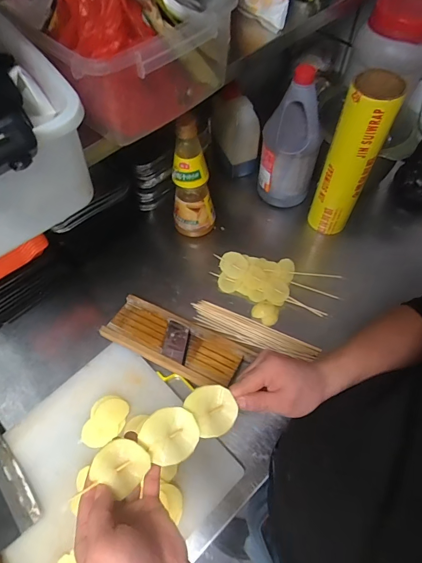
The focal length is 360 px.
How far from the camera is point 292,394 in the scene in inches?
15.33

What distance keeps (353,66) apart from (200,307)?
0.662 m

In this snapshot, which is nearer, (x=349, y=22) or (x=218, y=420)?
(x=218, y=420)

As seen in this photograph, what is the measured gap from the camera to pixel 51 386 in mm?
680

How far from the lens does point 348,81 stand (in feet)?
2.840

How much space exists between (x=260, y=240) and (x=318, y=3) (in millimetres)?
501

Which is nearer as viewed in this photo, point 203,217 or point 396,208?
point 203,217

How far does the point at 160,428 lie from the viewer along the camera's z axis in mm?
373

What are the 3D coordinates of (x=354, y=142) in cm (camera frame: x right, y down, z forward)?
(24.9, -24.0, 64.2)

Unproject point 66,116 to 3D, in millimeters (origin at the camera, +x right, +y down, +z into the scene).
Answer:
(-146, -165, 368)

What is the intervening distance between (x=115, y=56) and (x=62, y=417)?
1.823ft

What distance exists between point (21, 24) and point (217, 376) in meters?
0.574

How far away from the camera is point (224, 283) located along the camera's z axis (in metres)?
0.764

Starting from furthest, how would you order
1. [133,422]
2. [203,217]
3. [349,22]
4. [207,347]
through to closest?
[349,22] > [203,217] > [207,347] > [133,422]

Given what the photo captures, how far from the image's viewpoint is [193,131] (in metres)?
0.639

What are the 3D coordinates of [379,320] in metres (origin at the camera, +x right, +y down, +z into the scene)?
(0.220, 0.051, 0.475)

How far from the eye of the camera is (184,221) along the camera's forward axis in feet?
2.617

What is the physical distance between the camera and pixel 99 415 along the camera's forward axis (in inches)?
23.81

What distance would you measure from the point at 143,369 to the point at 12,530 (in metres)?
0.305

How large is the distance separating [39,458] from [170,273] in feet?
1.468

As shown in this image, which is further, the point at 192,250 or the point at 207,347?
the point at 192,250

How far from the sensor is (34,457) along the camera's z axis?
1.939 feet

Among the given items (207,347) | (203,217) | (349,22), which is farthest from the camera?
(349,22)
